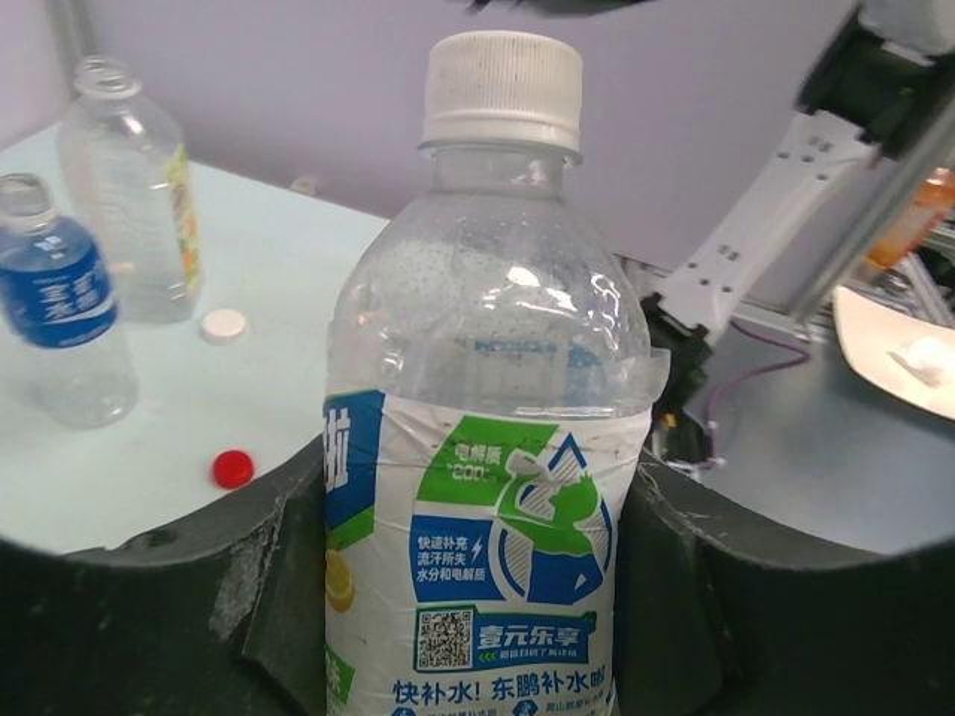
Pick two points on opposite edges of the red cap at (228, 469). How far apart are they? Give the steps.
Physical size ≈ 3.2 cm
Edges: (212, 469), (254, 469)
Size in pixels = 254 − 212 = 42 px
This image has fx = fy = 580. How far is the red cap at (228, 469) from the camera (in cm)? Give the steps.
Depth = focal length × physical size ÷ size in pixels = 580 × 3.2 ÷ 42 = 44.2 cm
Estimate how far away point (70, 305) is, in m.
0.389
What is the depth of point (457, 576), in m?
0.097
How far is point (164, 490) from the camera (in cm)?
45.0
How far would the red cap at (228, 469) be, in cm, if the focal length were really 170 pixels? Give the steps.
Depth = focal length × physical size ÷ size in pixels = 170 × 3.2 ÷ 42 = 13.0 cm
